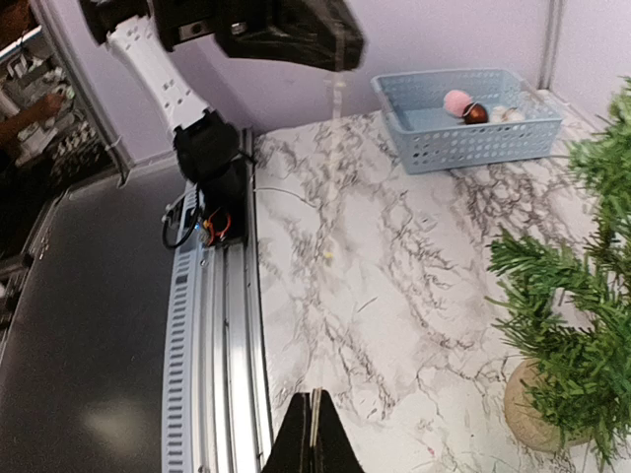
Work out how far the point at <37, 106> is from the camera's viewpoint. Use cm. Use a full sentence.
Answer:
Seen from the camera, the point at <37, 106> lies at a depth of 88.6 centimeters.
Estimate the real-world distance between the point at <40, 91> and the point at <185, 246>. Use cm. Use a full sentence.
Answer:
A straight line from the point at <40, 91> to the point at <185, 246> would be 102.1 centimeters long.
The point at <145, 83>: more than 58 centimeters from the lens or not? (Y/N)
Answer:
N
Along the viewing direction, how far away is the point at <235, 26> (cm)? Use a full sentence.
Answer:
From where the picture was taken, the point at <235, 26> is about 13.6 centimeters away.
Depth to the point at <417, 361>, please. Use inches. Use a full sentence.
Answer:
Measured from the camera, the point at <417, 361> is 12.6 inches away.
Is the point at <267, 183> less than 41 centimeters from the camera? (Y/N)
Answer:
N
